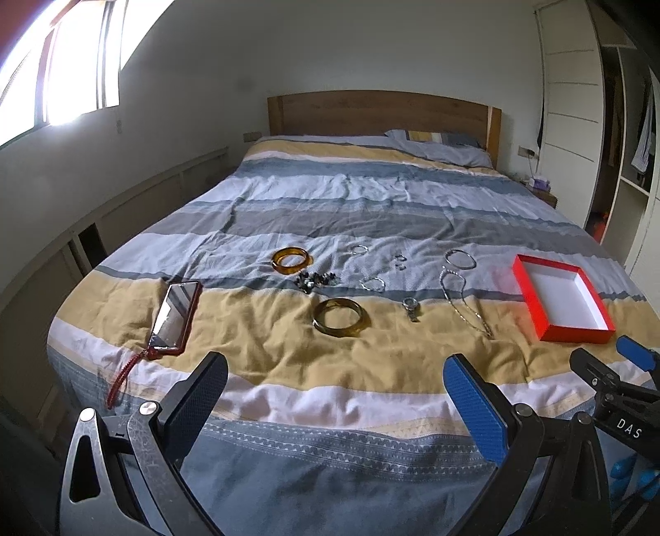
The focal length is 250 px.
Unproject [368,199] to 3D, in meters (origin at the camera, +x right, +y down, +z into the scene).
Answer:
(0.101, -0.255, 0.764)

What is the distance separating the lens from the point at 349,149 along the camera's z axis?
1.40 m

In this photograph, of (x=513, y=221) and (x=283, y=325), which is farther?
(x=513, y=221)

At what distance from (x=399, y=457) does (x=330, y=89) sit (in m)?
2.10

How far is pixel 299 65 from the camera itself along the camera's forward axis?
1419mm

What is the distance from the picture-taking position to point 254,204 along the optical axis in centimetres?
76.4

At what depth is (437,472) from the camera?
7.03 inches

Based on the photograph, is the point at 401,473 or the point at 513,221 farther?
the point at 513,221

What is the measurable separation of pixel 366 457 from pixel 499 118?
7.330 feet

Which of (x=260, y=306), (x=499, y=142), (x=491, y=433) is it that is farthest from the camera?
(x=499, y=142)

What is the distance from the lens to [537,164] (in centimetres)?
153.4

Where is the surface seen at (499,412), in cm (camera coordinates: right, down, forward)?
(5.3, 4.2, 6.1)

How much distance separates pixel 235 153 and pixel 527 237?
2.20m

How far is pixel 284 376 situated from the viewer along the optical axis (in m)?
0.29

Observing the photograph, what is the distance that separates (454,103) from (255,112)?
1575 mm

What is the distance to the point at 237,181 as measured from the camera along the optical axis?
1.02 metres

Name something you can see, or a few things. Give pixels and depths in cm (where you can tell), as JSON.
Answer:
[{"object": "wardrobe", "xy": [577, 124]}, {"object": "amber bangle", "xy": [291, 260]}, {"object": "dark bead bracelet", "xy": [315, 280]}, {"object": "silver chain necklace", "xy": [460, 302]}, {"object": "empty red box", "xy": [560, 299]}, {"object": "wooden headboard", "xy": [379, 111], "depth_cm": 156.1}]

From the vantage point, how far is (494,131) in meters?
1.45
